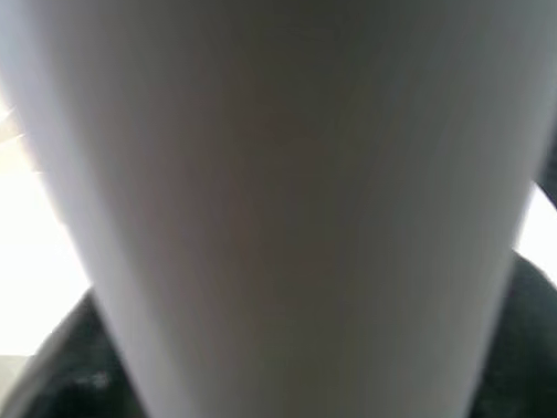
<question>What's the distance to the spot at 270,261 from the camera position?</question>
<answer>5.1 cm</answer>
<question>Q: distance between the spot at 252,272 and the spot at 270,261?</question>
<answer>0.3 cm</answer>
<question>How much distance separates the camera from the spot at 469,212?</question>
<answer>5.0 cm</answer>
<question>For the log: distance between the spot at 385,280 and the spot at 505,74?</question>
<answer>2.5 cm</answer>
